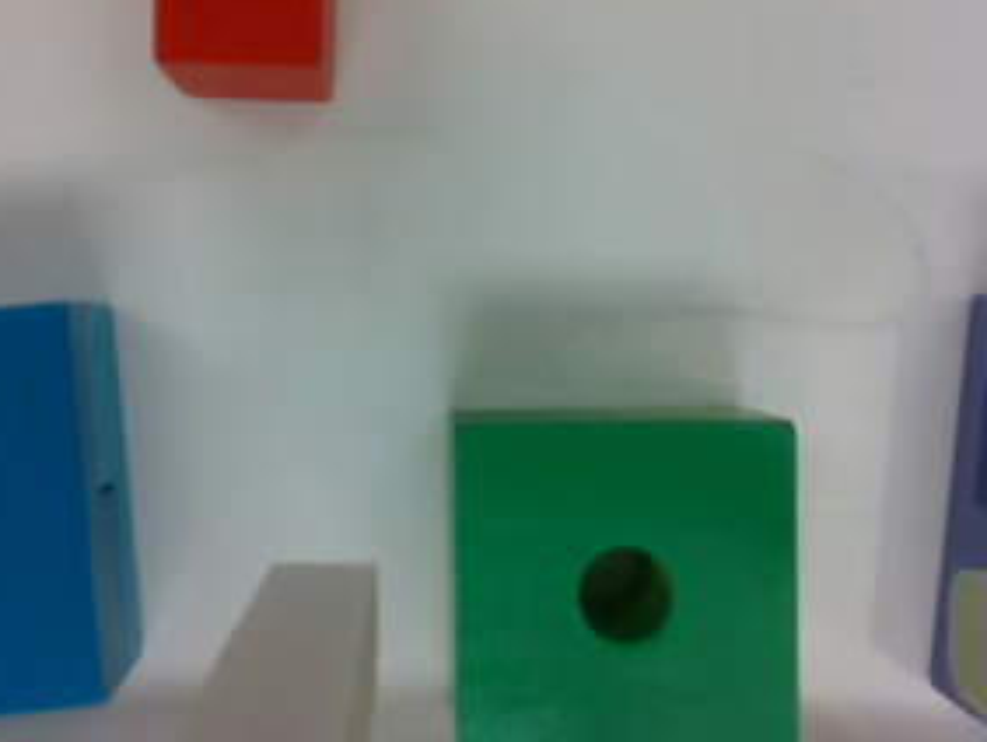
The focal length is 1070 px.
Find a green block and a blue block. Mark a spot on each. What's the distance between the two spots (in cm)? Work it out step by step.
Green block: pixel (628, 540), depth ≈ 18.7 cm
Blue block: pixel (5, 607), depth ≈ 18.6 cm
Gap across the image ≈ 10.8 cm
Depth gap = 18.7 - 18.6 = 0.1 cm
Total distance = √(gap across the image² + depth gap²) = √(10.8² + 0.1²) = 10.8 cm
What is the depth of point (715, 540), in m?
0.188
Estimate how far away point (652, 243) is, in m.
0.216
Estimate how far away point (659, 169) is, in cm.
21.6
